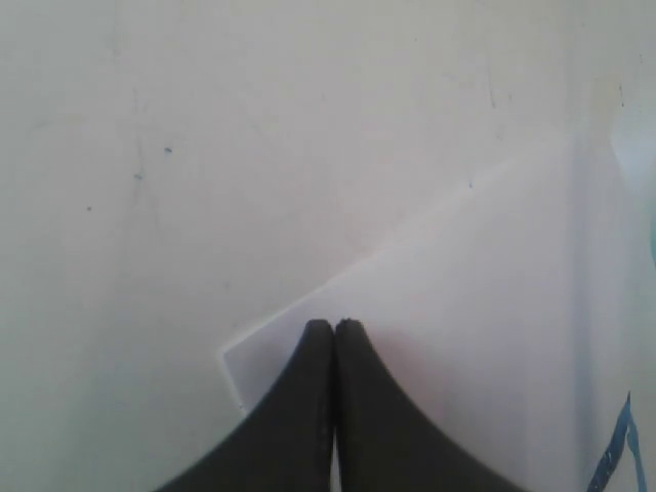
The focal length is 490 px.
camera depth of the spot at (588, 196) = 18.5 centimeters
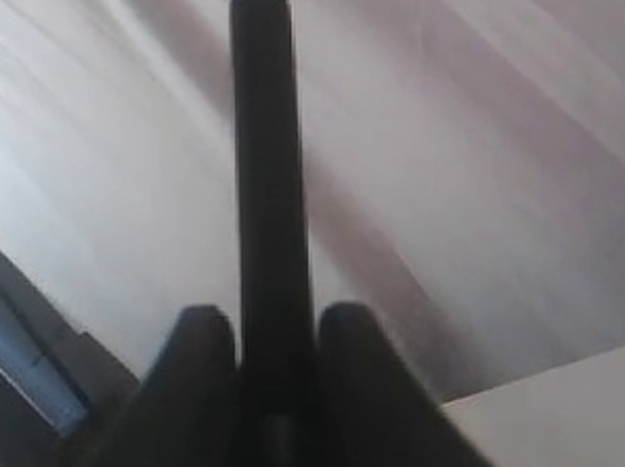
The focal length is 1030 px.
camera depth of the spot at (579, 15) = 66.8 centimeters
